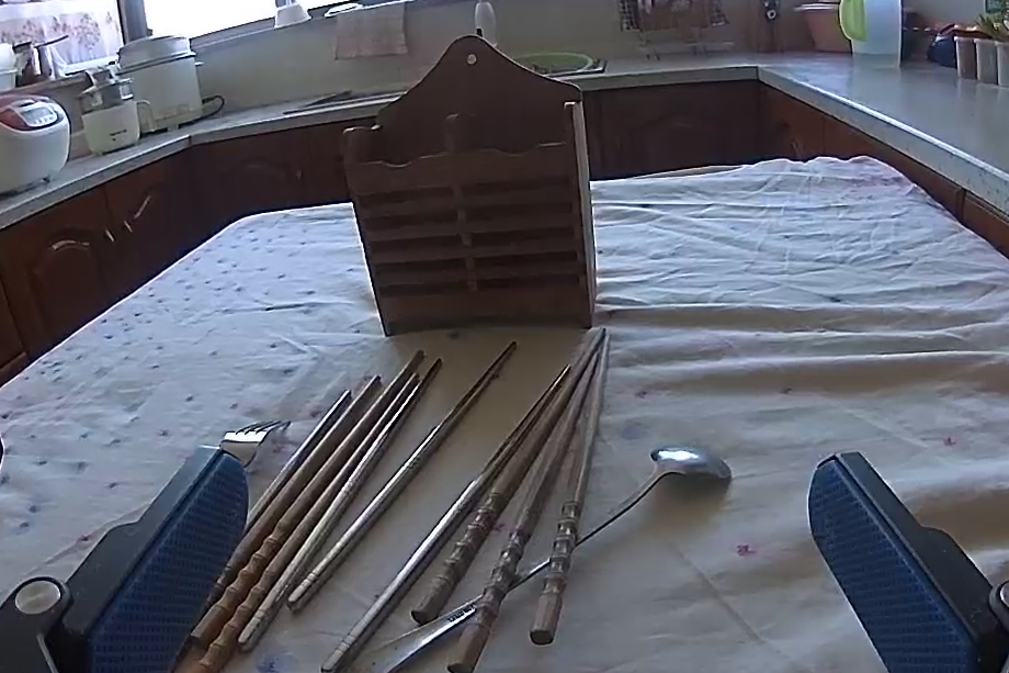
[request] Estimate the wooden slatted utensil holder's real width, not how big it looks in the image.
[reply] around 14.8 cm
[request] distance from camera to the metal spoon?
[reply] around 27.0 cm
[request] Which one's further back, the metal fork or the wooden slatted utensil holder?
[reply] the wooden slatted utensil holder
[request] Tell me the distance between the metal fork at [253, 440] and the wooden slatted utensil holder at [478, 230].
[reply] around 18.1 cm
